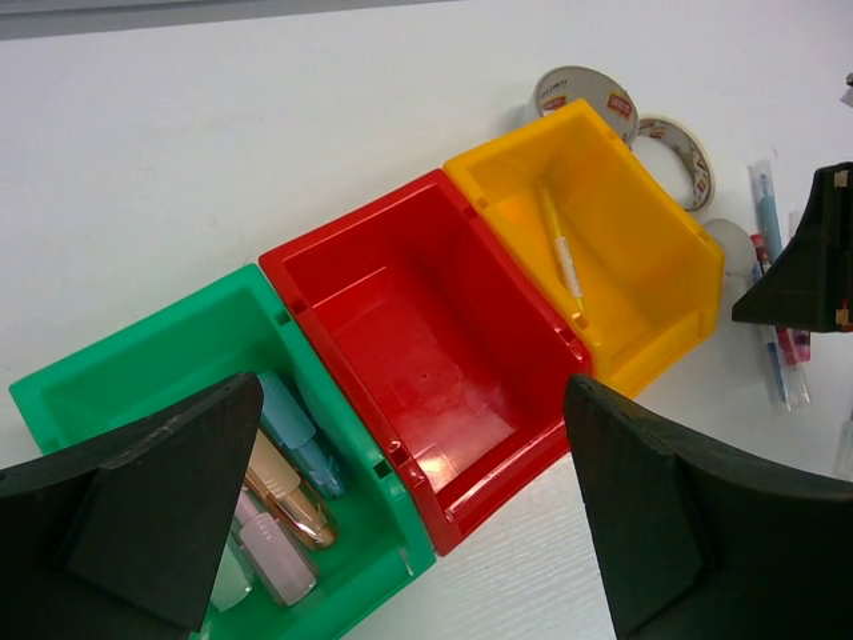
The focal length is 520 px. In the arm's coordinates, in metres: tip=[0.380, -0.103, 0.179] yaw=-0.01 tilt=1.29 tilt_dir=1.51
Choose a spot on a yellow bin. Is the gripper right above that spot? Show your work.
Yellow bin: pixel (647, 263)
Spot straight below the gripper: (381, 445)
Gap right in the image ≈ 0.178 m
Gap up in the image ≈ 0.134 m
Image right, in the arm's axes = (cos(yaw), sin(yaw)) = (cos(-0.01), sin(-0.01)) = (1.000, -0.010)
Image up, in the arm's axes = (-sin(yaw), cos(yaw)) = (0.010, 1.000)
Move = gap right × image right + gap up × image up = 0.178 × (1.000, -0.010) + 0.134 × (0.010, 1.000) = (0.179, 0.132) m
Target = tip + move = (0.380, -0.103) + (0.179, 0.132) = (0.559, 0.029) m
Distance to move = √(0.179² + 0.132²) = 0.222 m
Lined up (within 0.02 m)? 0.222 ≥ 0.02, so no
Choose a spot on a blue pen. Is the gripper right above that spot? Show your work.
Blue pen: pixel (285, 423)
Spot straight below the gripper: (381, 445)
Gap right in the image ≈ -0.051 m
Gap up in the image ≈ 0.021 m
Image right, in the arm's axes = (cos(yaw), sin(yaw)) = (cos(-0.01), sin(-0.01)) = (1.000, -0.010)
Image up, in the arm's axes = (-sin(yaw), cos(yaw)) = (0.010, 1.000)
Move = gap right × image right + gap up × image up = -0.051 × (1.000, -0.010) + 0.021 × (0.010, 1.000) = (-0.051, 0.022) m
Target = tip + move = (0.380, -0.103) + (-0.051, 0.022) = (0.329, -0.081) m
Distance to move = √((-0.051)² + 0.022²) = 0.056 m
Lined up (within 0.02 m)? 0.056 ≥ 0.02, so no
